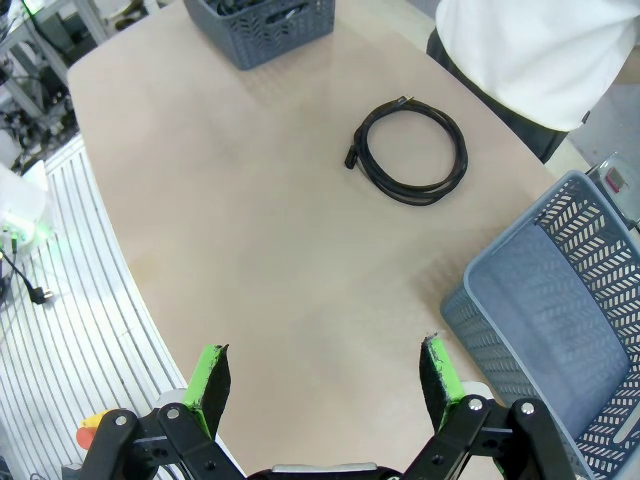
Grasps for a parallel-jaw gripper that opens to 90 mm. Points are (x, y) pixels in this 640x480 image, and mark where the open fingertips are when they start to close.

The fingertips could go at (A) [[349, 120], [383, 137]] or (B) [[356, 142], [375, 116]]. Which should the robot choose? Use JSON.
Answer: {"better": "A", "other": "too_narrow"}

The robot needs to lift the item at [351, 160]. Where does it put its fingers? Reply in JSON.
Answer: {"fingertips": [[447, 160], [471, 169]]}

